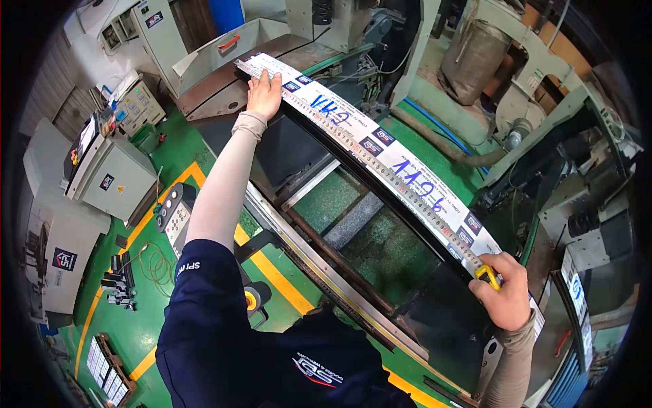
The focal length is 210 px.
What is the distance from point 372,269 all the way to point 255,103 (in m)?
1.385

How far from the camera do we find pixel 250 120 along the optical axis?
348 millimetres

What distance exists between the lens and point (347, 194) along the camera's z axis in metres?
1.696

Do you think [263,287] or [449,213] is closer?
[449,213]

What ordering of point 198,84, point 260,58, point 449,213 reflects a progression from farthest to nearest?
point 198,84, point 260,58, point 449,213

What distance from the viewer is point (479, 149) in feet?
6.386

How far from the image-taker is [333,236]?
1400mm

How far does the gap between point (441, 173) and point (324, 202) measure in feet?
3.867

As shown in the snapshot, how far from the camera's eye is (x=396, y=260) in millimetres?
1516

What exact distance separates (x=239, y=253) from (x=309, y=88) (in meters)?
0.672

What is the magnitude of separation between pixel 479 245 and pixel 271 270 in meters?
1.446

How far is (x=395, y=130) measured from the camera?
6.419 feet

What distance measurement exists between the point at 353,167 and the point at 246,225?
143.4cm

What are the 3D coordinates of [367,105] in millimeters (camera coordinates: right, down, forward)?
(211, -589, 1121)

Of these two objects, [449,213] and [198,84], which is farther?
[198,84]

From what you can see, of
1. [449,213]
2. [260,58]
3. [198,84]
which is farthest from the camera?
[198,84]

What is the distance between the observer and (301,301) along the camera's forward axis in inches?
55.76

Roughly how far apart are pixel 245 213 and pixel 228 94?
1.240 metres

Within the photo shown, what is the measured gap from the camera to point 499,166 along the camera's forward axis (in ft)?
3.462

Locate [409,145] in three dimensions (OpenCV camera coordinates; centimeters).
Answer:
(77.6, -60.0, 191.0)

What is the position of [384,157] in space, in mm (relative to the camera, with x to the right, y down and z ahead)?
(98, -89, 373)

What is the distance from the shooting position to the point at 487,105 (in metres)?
1.776
